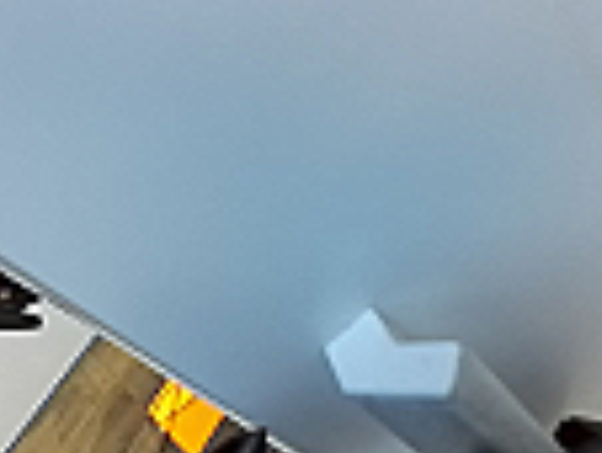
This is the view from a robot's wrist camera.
The 3D distance between point (50, 375) and point (7, 349) comes to 0.21 m.
Point (7, 349) has a depth from the camera of 2.04 m.
As the crow flies, point (61, 407) to point (7, 354) is 0.40 m.
The camera depth at point (50, 375) is 2.12 m.
Point (7, 354) has a depth from the camera of 2.03 m.
The camera depth at point (61, 407) is 2.27 m.
